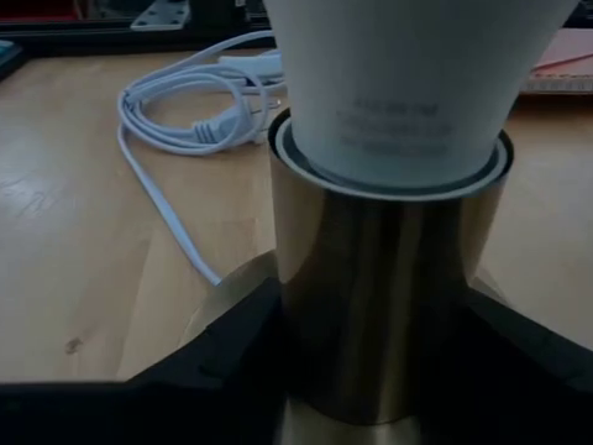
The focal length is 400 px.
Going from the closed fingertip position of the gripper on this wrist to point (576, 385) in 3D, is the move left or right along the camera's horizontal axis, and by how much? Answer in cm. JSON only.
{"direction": "right", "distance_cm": 2.2}

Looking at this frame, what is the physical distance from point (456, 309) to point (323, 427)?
39mm

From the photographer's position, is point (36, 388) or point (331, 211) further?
point (331, 211)

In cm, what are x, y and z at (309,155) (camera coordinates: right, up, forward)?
(0.2, 1.1, 6.6)

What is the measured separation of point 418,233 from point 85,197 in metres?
0.203

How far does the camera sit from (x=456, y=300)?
0.245 ft

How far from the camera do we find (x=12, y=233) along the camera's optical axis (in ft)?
0.650

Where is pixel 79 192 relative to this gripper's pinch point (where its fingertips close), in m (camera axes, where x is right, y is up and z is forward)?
(-0.133, 0.036, 0.112)

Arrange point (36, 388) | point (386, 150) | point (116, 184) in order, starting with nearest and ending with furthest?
point (36, 388)
point (386, 150)
point (116, 184)

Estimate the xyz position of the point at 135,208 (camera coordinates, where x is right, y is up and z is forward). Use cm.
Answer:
(-8.1, 0.7, 20.9)

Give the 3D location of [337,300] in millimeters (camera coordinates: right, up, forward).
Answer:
(7, -14, 71)

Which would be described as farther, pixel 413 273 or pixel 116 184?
pixel 116 184

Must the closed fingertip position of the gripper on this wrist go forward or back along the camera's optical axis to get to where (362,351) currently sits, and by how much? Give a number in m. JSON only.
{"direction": "back", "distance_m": 0.033}

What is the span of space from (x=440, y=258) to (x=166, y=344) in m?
0.114

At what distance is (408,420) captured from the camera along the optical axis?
87 millimetres

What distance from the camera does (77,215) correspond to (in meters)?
0.206

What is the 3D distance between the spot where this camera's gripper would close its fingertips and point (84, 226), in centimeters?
15.1

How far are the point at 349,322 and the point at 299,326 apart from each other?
0.041 ft

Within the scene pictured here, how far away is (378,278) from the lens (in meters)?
0.066

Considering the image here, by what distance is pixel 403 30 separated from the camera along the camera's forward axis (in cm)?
4.8

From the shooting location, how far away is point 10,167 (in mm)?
242

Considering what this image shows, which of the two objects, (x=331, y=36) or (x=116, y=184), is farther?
(x=116, y=184)

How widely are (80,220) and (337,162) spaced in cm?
17.9

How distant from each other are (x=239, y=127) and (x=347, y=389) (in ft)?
0.627

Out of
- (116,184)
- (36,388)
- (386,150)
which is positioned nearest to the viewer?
(36,388)

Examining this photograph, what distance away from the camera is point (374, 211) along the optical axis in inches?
2.37

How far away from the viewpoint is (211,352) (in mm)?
67
